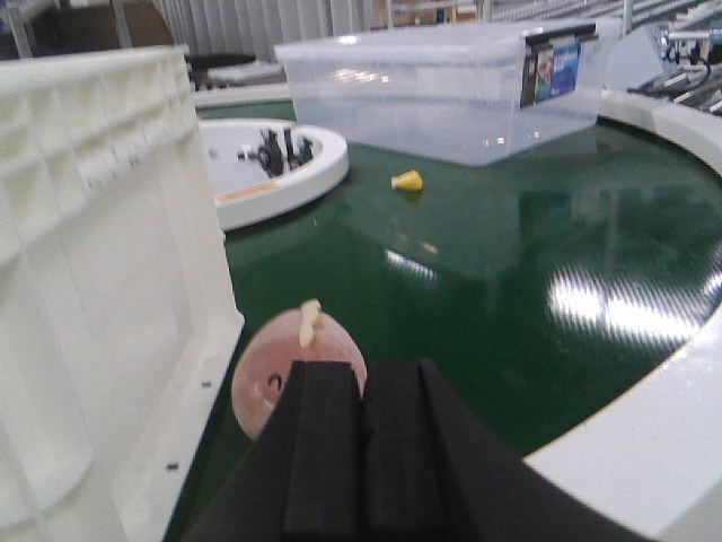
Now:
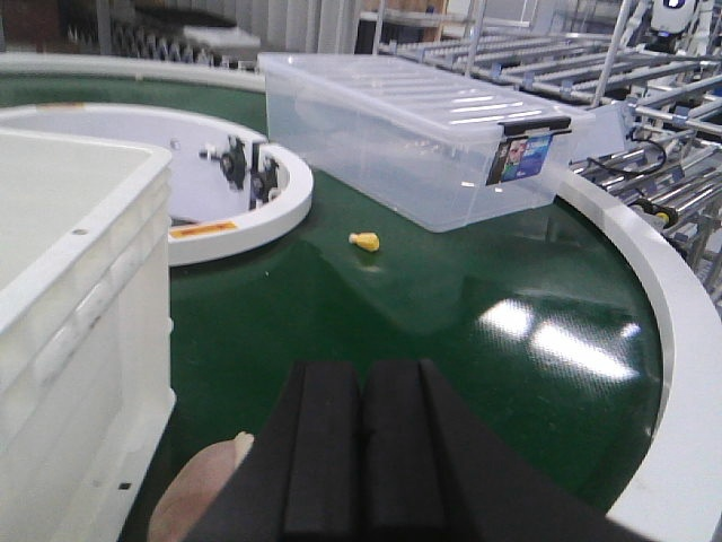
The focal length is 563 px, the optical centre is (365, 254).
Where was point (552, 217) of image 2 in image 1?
[598, 136]
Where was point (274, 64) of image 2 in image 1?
[291, 50]
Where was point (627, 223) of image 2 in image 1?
[679, 115]
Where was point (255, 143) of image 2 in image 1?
[286, 131]
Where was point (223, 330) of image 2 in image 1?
[281, 269]
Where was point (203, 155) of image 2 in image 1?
[241, 156]
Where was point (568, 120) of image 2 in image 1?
[592, 25]
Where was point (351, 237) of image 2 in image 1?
[393, 182]
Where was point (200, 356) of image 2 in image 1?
[262, 291]
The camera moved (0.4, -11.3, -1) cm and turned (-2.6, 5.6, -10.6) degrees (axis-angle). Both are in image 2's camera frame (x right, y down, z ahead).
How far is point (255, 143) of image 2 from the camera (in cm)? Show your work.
Match in image 1: (286, 131)
Lens distortion: small
With the camera's turn undone = (286, 131) rotated by (2.6, -5.6, 10.6) degrees = (255, 84)
Disparity in y = 84 - 143 = -59 px
Pixels from centre = 84 - 254 = -170 px
Depth = (focal length * move down - pixels from centre * move ahead) / disparity = (563 * (-11.3) - (-170) * (-1)) / (-59) = (-6361.9 - 170) / (-59) = -6531.9 / (-59) = 110.7 cm
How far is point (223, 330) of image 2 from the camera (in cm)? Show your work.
Match in image 1: (281, 269)
Lens distortion: small
With the camera's turn undone = (281, 269) rotated by (2.6, -5.6, 10.6) degrees = (225, 222)
Disparity in y = 222 - 330 = -108 px
Pixels from centre = 222 - 254 = -32 px
Depth = (focal length * move down - pixels from centre * move ahead) / disparity = (563 * (-11.3) - (-32) * (-1)) / (-108) = (-6361.9 - 32) / (-108) = -6393.9 / (-108) = 59.2 cm
